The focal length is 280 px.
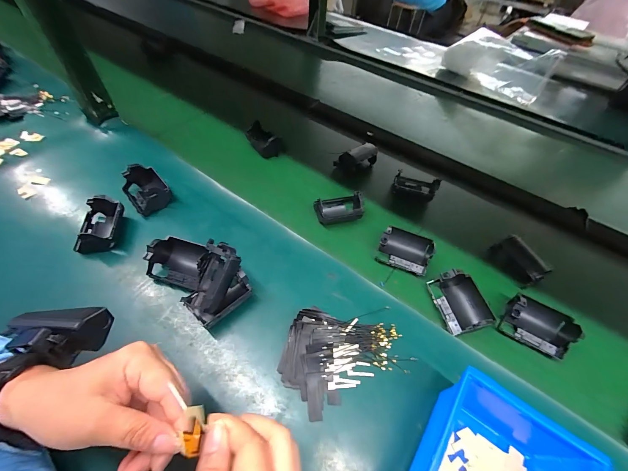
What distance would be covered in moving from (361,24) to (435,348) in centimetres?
119.9

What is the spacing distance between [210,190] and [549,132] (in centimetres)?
78.7

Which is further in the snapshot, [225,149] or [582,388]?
[225,149]

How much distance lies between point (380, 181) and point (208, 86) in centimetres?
52.7

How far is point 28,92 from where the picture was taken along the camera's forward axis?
57.4 cm

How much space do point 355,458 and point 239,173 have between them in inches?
17.83

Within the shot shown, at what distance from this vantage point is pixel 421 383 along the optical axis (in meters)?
0.294

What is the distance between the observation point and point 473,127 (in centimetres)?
69.3

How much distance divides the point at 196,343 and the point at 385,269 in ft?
0.843

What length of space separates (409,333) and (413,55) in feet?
3.044

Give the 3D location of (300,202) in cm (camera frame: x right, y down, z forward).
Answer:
(-2.4, -5.5, 46.7)

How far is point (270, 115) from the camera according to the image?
0.668 meters

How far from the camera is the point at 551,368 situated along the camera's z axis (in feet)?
1.049

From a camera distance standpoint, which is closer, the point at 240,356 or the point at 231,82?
the point at 240,356

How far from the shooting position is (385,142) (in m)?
0.570

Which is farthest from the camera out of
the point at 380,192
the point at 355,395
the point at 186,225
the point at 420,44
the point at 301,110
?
the point at 420,44

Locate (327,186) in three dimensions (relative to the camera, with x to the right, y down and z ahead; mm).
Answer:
(24, -85, 483)

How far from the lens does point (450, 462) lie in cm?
25.2

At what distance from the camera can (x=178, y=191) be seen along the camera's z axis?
0.438m

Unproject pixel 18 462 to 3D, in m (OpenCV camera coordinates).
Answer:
(-0.202, 0.155, 0.188)

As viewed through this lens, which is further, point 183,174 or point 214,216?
point 183,174

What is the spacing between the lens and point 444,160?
537mm

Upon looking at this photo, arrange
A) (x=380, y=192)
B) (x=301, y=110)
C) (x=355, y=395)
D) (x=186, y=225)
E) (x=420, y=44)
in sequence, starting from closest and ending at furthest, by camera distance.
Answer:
1. (x=355, y=395)
2. (x=186, y=225)
3. (x=380, y=192)
4. (x=301, y=110)
5. (x=420, y=44)
